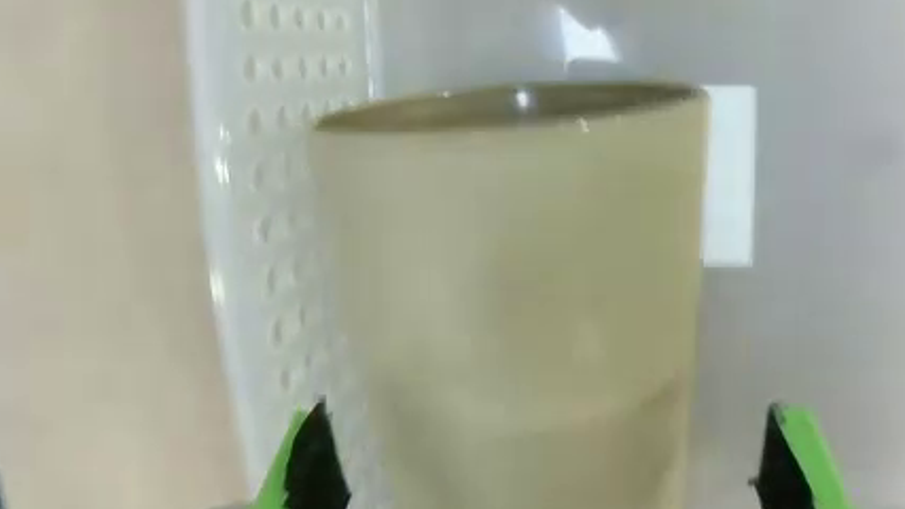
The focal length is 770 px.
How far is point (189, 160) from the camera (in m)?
0.242
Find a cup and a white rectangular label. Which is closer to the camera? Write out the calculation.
Cup: at (511, 227), depth ~ 11.7 cm
White rectangular label: at (730, 196), depth ~ 21.9 cm
Depths: 11.7 < 21.9
Answer: cup
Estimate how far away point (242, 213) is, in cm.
15.7
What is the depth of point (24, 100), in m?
0.253
